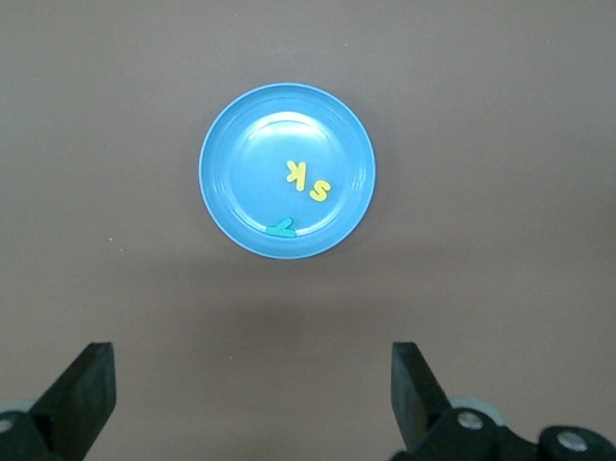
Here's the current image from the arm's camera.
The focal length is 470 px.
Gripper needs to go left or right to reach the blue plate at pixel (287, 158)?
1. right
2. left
1. right

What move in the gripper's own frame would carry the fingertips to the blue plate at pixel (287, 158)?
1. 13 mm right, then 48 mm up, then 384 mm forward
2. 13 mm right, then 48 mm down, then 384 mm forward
1. 13 mm right, then 48 mm up, then 384 mm forward

